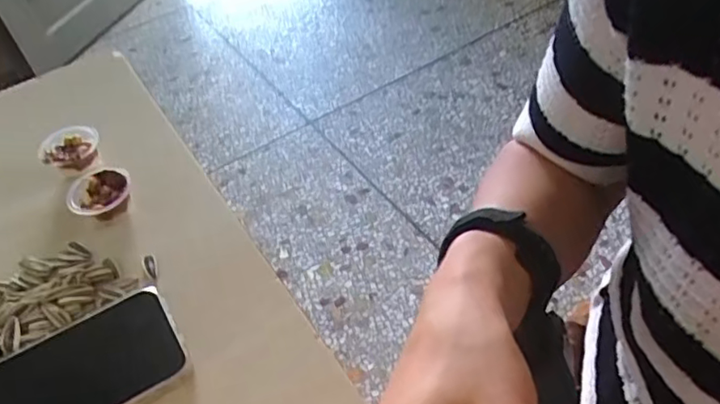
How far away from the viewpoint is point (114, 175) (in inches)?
16.91

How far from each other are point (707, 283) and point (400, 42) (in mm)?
1660

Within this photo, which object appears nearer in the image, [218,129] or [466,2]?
[218,129]

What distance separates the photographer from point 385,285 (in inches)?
46.26

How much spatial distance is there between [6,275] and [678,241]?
1.343 feet

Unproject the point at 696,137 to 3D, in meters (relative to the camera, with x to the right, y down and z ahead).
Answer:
(0.149, -0.028, 0.260)

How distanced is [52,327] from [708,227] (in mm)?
367

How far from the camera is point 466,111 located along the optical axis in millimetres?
1543

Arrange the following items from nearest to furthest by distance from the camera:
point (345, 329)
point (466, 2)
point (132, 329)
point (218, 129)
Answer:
1. point (132, 329)
2. point (345, 329)
3. point (218, 129)
4. point (466, 2)

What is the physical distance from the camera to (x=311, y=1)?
203.9cm

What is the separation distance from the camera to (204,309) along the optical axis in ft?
1.210

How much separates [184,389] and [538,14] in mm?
1785

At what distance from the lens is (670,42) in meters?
0.253

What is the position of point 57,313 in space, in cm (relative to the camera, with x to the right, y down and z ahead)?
(-19.1, 7.0, 37.0)

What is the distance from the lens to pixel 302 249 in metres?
1.250

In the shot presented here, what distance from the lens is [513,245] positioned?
0.979ft

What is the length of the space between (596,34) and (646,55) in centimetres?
3.8

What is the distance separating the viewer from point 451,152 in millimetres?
1433

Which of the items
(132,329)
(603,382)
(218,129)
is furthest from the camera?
(218,129)

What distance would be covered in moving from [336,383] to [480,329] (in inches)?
5.25

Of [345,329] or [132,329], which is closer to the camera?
[132,329]

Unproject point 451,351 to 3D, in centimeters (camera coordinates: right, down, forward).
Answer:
(3.4, 5.5, 21.7)

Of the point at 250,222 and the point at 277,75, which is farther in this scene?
the point at 277,75
